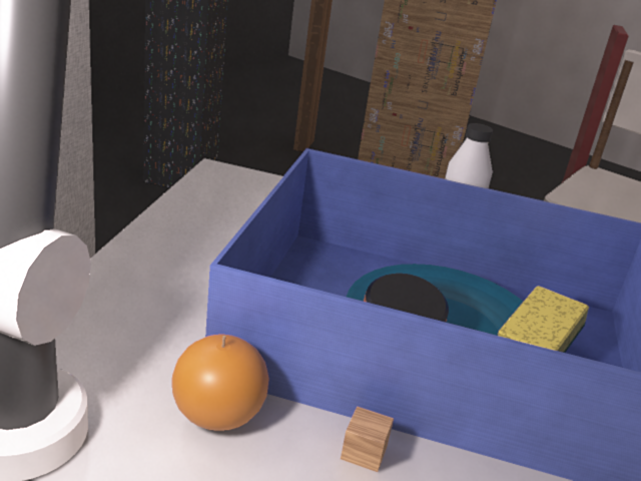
**How far away from the viewer does the sponge at [546, 321] sit, in inches? Reply in plain English.**
Depth: 28.2 in.

**Camera distance of the block at [367, 439], in inches? Reply in plain English.**
About 22.6 in.

**Depth comparison between the spot at pixel [151, 34] and the spot at pixel [592, 410]: which is farther? Reply in plain English.**
The spot at pixel [151, 34] is the more distant one.

**What distance separates the spot at pixel [598, 266] from the camera, in inches? Reply in plain English.**
That's 32.6 in.

**From where this photo was taken, how far away is the spot at pixel [626, 232], in inches? Reply in plain English.**
31.6 in or so.

**I need to know: is the spot at pixel [56, 162] nearer the camera than the spot at pixel [443, 420] is?**
Yes.

**Distance between the sponge at [546, 321] and the block at [367, 439] please
I need it in inches. Reply in plain English.**
~9.8 in

